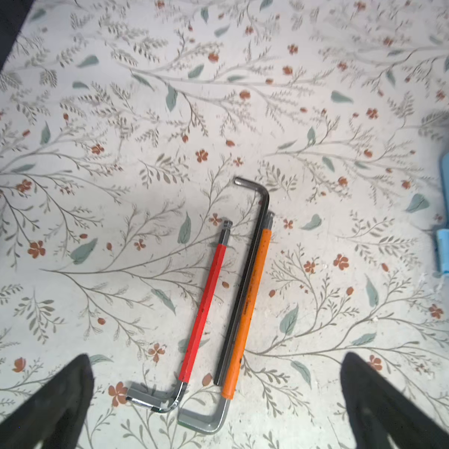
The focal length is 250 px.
[request] where's the orange-sleeved hex key @ (206, 424) from the tool tip, lateral vertical and depth
(in cm) Round it.
[reply] 1 centimetre left / 16 centimetres down / 7 centimetres forward.
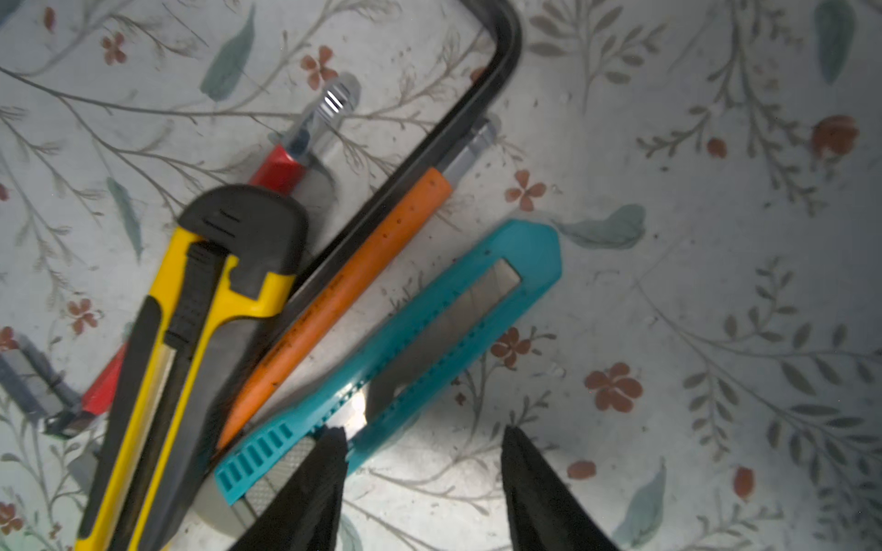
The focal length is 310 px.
[request] where's the orange-handled screwdriver from the tool tip, lateral vertical and depth
(in cm) Round it.
[reply] 0 centimetres right / 6 centimetres up / 4 centimetres forward.
